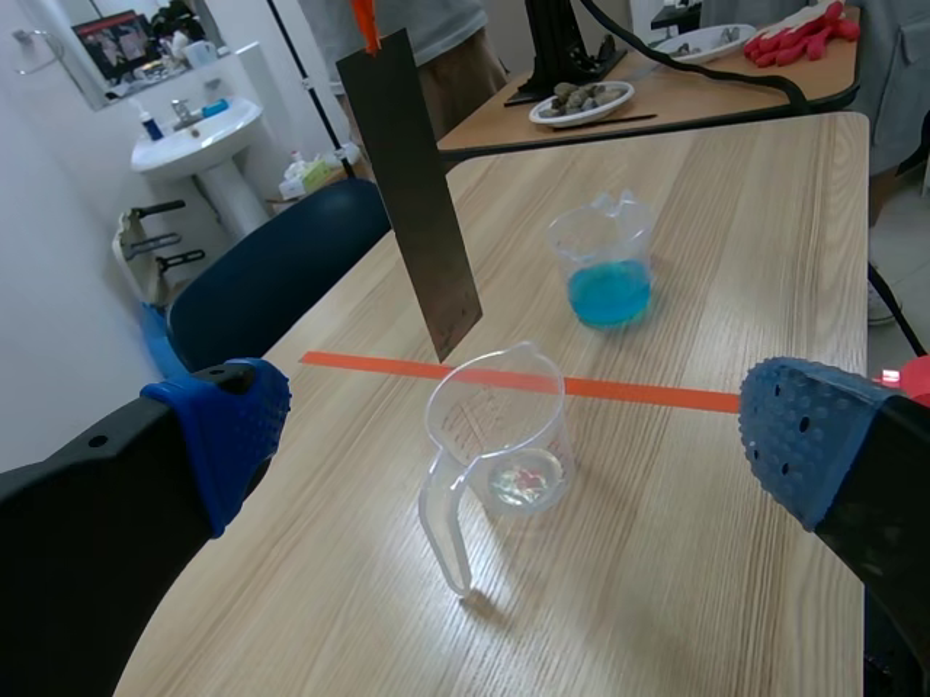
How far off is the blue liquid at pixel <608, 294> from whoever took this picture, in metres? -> About 0.506 metres from the camera.
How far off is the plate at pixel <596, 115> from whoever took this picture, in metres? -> About 0.924 metres from the camera.
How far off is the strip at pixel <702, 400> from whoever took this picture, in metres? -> About 0.427 metres from the camera.
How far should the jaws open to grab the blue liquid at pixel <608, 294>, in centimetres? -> Probably around 7.1 centimetres.
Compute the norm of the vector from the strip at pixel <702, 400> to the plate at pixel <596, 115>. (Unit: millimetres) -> It's about 657 millimetres.
